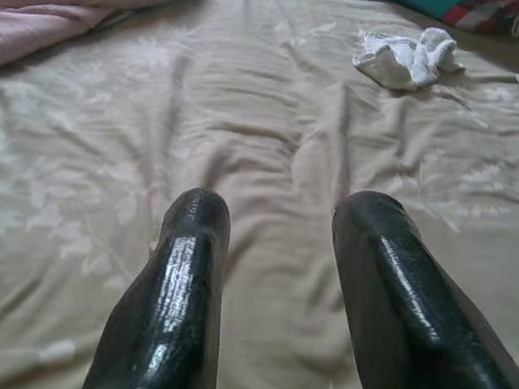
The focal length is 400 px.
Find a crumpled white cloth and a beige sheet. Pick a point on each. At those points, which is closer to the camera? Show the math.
Crumpled white cloth: at (403, 56), depth ≈ 60.7 cm
Beige sheet: at (259, 113), depth ≈ 50.0 cm
Comparison: 50.0 < 60.7
Answer: beige sheet
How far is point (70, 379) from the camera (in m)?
0.261
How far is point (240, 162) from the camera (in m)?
0.430
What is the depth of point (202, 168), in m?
0.412
